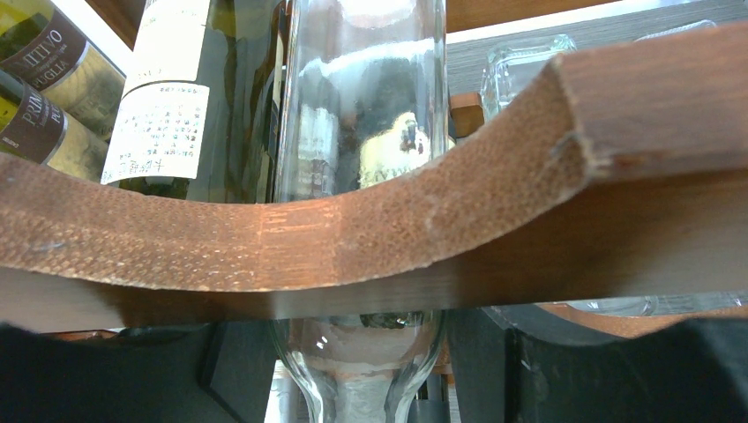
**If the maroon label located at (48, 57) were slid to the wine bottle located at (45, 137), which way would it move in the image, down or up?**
Down.

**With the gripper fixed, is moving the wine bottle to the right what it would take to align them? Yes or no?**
Yes.

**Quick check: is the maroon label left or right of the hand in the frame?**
Left.

